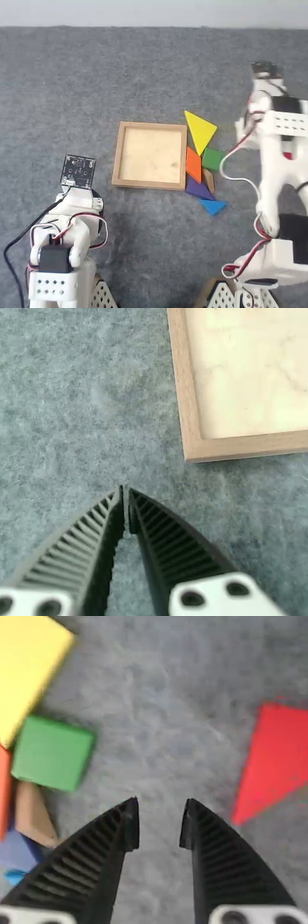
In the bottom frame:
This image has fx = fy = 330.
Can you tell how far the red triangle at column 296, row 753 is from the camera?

17.5 centimeters

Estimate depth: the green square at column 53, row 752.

17.2 centimeters

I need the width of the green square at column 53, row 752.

3.8 centimeters

